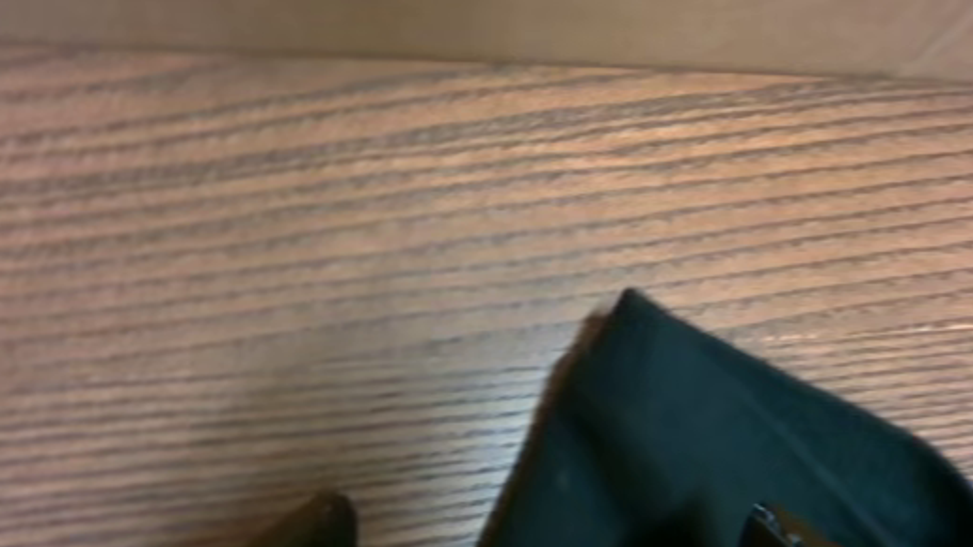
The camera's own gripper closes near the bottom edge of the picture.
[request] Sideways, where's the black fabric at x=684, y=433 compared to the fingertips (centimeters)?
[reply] right 3.0
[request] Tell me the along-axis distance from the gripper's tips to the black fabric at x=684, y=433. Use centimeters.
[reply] 4.2
